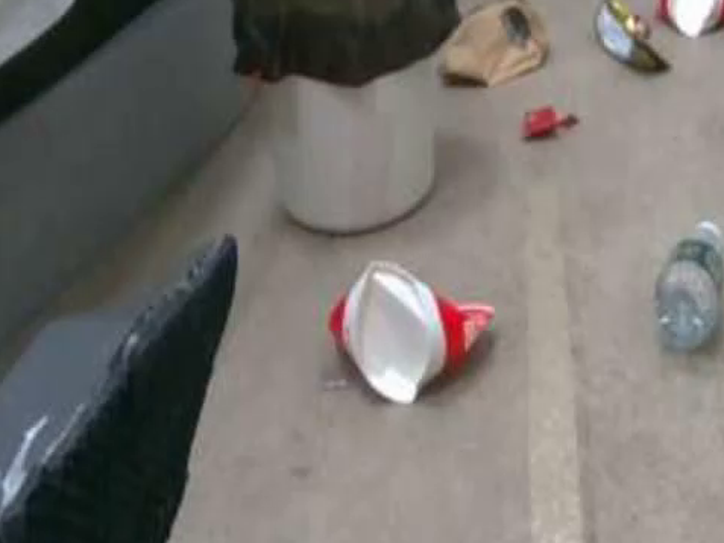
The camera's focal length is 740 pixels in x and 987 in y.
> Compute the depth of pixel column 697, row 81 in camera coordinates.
about 109.0 cm
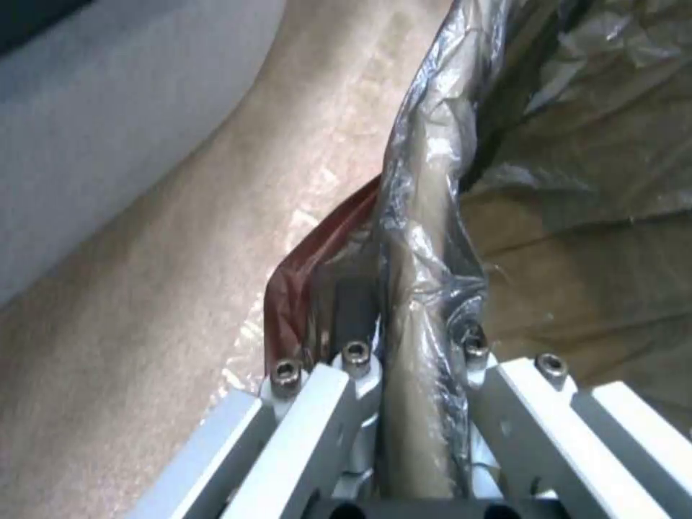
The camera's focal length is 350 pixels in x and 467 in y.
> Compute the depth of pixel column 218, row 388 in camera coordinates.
about 34.3 cm
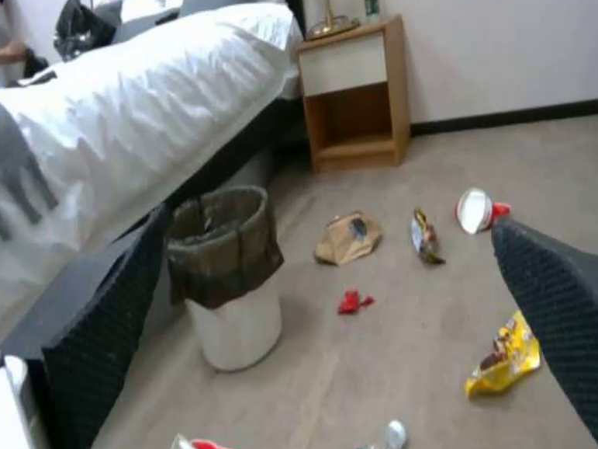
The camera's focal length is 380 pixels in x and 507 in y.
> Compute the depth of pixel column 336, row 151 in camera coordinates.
about 173.1 cm
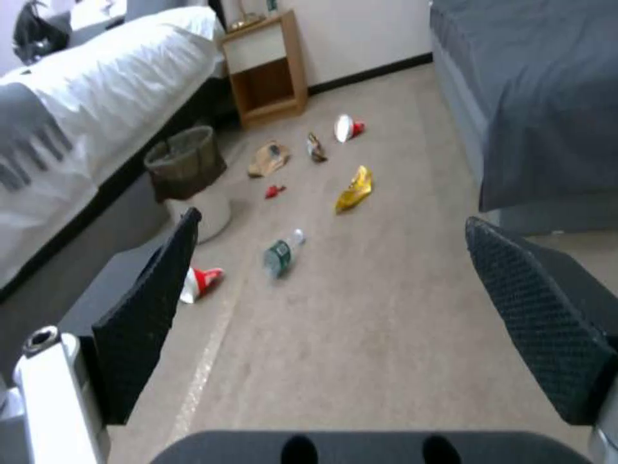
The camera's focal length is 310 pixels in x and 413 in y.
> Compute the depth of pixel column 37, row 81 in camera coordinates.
about 93.5 cm
